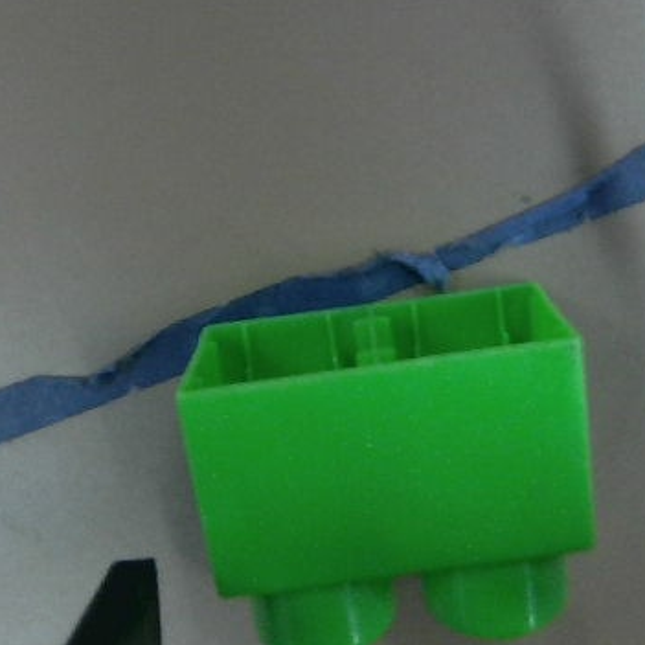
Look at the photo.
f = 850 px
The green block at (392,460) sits 39 millimetres from the gripper's fingertips.
